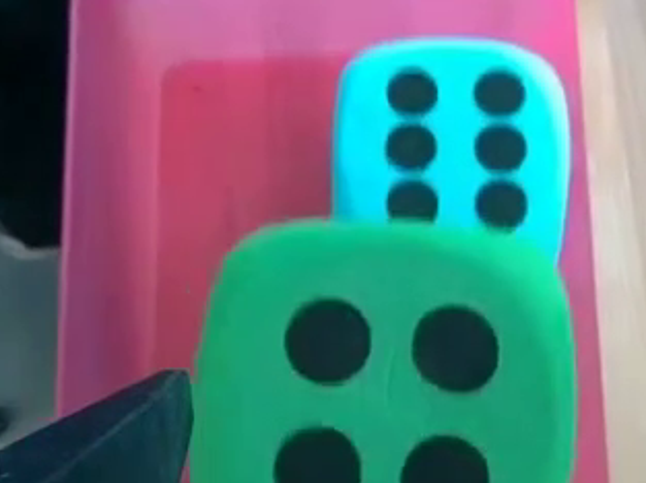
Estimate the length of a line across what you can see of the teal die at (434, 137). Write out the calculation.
Actual size ≈ 7.7 cm
Edges: (338, 125), (569, 154)
Apparent size = √((569 − 338)² + (154 − 125)²) = 233 px
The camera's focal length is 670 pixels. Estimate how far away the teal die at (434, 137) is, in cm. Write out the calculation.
Distance from the camera = focal length × actual size ÷ apparent size = 670 × 7.7 ÷ 233 = 22.1 cm
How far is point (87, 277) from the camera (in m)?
0.24
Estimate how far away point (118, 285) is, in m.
0.28
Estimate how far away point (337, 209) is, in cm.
22.0
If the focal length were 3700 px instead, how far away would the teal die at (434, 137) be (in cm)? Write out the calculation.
Distance from the camera = focal length × actual size ÷ apparent size = 3700 × 7.7 ÷ 233 = 122.3 cm
